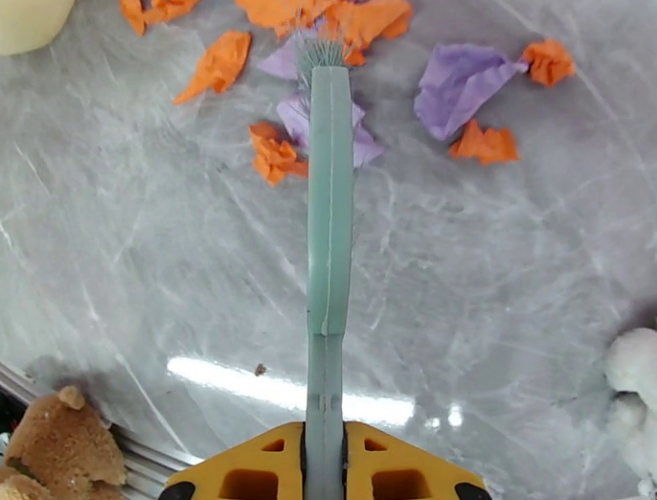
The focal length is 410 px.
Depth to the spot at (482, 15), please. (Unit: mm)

The depth is 276 mm.

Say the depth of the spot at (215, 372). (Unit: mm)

It's 332 mm away.

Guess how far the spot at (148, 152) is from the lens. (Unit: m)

0.334 m, roughly.

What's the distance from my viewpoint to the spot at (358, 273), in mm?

Around 305 mm.

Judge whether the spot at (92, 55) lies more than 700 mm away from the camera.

No

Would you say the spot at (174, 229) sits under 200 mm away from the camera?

No

